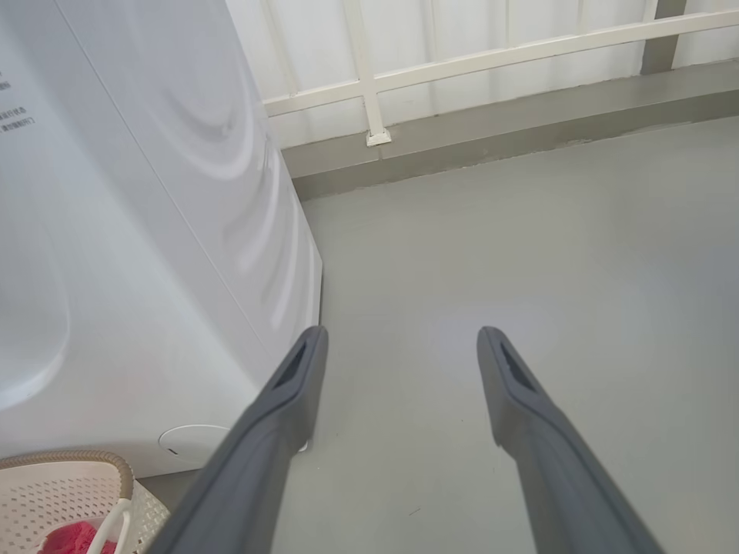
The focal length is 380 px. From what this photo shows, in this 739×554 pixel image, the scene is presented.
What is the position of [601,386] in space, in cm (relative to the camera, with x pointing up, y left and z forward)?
(-13.7, -28.9, 44.6)

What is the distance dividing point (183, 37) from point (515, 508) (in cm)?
55.6

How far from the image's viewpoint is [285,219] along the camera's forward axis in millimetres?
549

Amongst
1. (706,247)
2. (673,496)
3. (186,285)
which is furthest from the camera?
(706,247)

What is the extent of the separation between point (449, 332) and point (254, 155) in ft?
1.213

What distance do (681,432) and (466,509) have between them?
251mm

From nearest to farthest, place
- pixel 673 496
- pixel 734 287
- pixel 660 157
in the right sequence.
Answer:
1. pixel 673 496
2. pixel 734 287
3. pixel 660 157

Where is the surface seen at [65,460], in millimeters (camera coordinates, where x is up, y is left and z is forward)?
(-200, 331, 411)

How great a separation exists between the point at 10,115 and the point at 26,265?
13.0 centimetres

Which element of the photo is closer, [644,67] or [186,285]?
[186,285]

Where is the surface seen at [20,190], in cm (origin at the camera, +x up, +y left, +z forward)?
(5.3, 21.2, 23.0)

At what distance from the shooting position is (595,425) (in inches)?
16.23

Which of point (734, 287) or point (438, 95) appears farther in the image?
point (438, 95)

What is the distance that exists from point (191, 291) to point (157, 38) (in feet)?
0.667

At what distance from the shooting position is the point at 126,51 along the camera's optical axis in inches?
10.17

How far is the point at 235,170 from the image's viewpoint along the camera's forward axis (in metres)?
0.401

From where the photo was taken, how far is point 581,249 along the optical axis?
62.9 cm

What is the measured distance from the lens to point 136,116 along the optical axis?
0.260 meters

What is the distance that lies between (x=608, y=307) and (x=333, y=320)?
1.405ft

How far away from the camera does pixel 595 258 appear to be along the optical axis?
1.992ft

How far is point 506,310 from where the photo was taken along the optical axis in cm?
57.2

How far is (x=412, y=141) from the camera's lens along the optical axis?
961 millimetres

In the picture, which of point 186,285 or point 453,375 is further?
point 453,375
